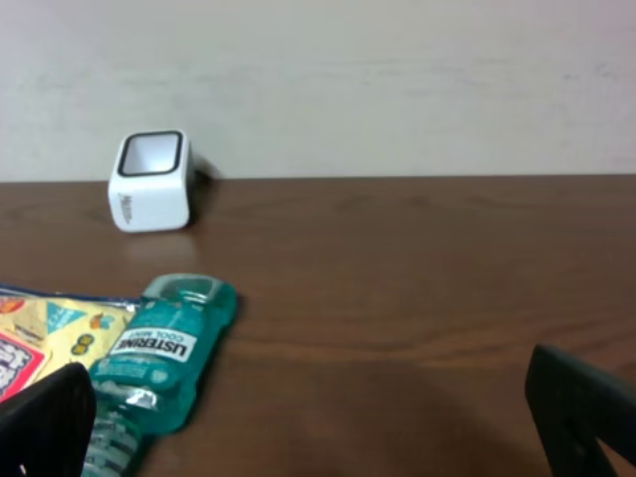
Query: For the log: distance between point (x=590, y=341) and point (x=514, y=216)?
(1) 5 in
(2) 8 in
Result: 2
Query: What's the as-the-crow-flies distance from point (x=424, y=223) to point (x=213, y=290)?
(1) 10 in
(2) 15 in
Result: 1
Query: Say whether point (x=424, y=223) is located less than 11 in from the camera that shot this.
(1) Yes
(2) No
Result: 2
